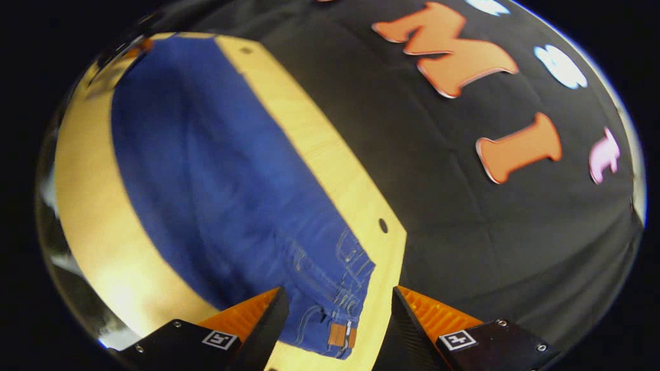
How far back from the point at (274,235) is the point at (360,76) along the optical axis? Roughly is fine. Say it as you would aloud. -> Twenty-four centimetres
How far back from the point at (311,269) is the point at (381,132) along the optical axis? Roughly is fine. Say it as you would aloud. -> Twenty-eight centimetres
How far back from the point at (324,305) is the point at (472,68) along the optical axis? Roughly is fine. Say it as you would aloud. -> Ten centimetres
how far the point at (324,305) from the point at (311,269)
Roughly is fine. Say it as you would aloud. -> Seven centimetres
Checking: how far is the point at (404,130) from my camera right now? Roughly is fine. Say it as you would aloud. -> Fifty-five centimetres
